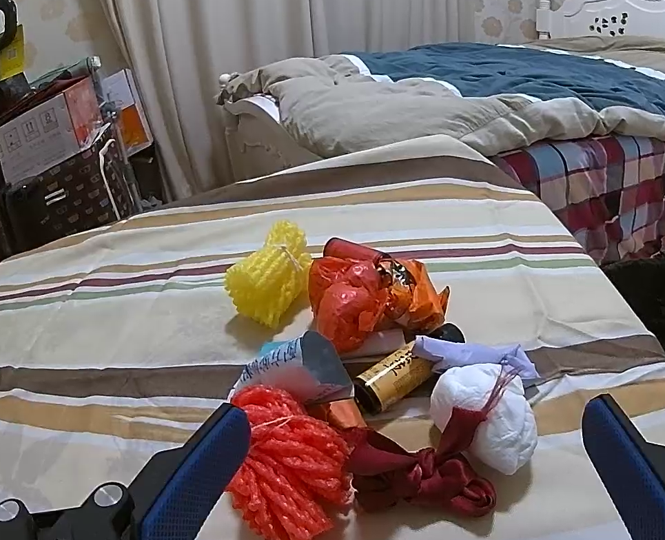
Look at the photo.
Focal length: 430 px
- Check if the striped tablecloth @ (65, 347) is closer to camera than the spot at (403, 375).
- no
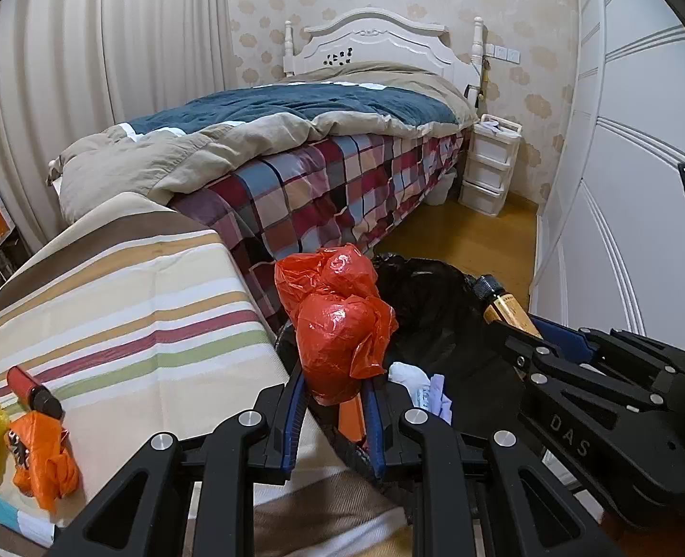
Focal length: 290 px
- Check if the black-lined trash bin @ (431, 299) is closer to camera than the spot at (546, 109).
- yes
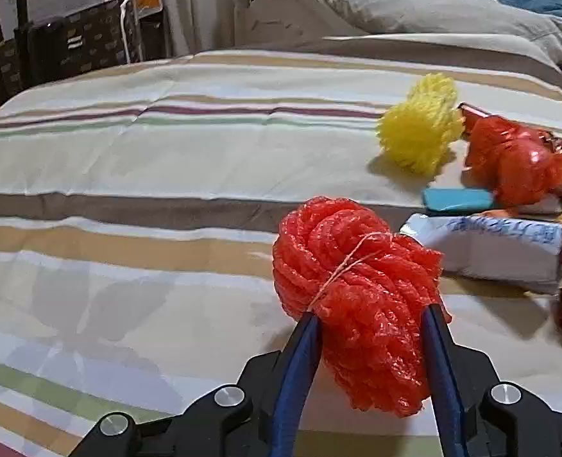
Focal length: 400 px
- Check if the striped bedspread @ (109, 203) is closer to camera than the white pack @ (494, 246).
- no
